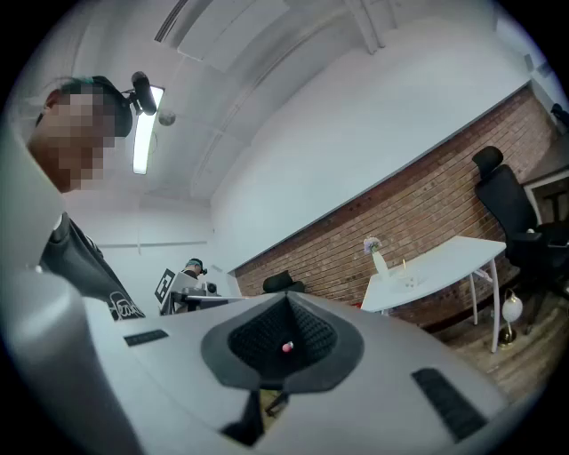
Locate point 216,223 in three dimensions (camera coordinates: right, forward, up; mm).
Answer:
(-1396, 2532, 91)

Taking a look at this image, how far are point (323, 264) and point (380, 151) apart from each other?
1180 millimetres

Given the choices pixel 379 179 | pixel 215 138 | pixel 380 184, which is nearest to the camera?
pixel 379 179

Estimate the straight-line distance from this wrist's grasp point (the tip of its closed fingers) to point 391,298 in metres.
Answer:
0.782

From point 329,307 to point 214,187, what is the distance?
296.2cm

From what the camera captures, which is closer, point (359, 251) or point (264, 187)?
point (359, 251)

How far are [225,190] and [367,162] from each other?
7.434 feet

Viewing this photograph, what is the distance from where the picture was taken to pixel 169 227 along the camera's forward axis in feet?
6.546

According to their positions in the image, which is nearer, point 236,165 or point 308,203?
point 308,203

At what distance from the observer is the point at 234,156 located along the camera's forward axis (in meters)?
2.065

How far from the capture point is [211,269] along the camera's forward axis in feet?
7.243

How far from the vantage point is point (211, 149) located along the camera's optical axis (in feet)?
5.891

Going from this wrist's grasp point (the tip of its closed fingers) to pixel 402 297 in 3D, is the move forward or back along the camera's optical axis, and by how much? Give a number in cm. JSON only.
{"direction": "forward", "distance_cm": 39.0}

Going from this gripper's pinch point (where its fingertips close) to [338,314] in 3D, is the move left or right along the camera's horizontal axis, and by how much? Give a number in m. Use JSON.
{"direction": "right", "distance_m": 0.039}

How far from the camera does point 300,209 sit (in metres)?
1.362

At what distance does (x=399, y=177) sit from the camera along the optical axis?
35.46 inches

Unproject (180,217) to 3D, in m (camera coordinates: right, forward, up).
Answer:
(-2.041, 2.226, 0.210)

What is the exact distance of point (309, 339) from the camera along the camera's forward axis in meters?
0.077

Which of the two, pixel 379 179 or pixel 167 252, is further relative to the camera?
pixel 167 252

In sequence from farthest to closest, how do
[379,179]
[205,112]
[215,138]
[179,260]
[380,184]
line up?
[179,260]
[215,138]
[205,112]
[380,184]
[379,179]

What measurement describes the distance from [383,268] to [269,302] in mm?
1047

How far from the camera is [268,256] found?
1852 mm

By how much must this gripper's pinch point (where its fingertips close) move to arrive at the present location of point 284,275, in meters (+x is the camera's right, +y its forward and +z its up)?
(-0.009, 1.212, -0.425)

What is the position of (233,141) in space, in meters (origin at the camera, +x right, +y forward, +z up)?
(-0.823, 1.821, 1.360)

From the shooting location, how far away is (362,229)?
1120 millimetres

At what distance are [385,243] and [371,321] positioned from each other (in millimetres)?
1235

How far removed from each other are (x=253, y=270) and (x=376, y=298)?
178.0 cm
